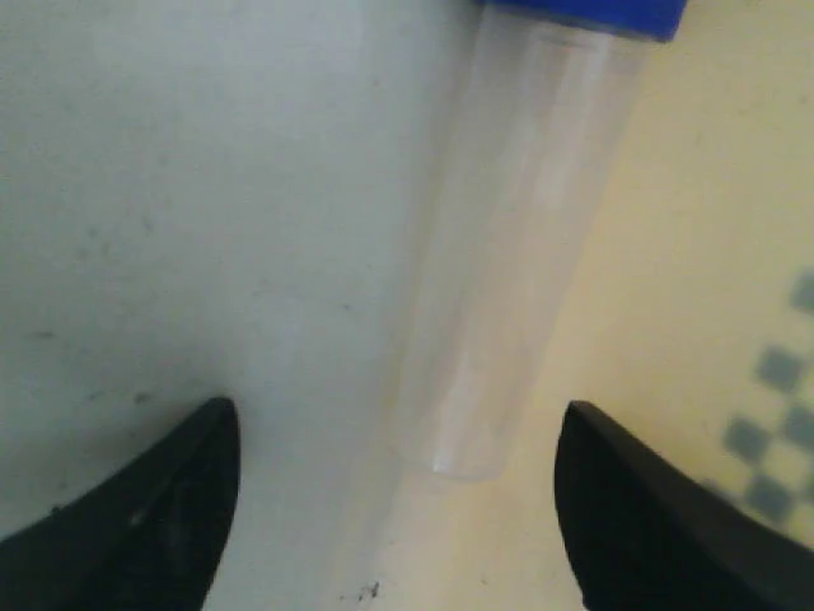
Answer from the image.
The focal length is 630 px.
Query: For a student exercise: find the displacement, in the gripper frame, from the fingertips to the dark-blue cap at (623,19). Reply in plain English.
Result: 3.1 cm right, 7.5 cm up and 0.7 cm back from the fingertips.
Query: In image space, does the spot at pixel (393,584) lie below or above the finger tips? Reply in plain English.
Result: In the image, the spot at pixel (393,584) is below the finger tips.
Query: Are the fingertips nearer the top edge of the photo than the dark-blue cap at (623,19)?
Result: No.
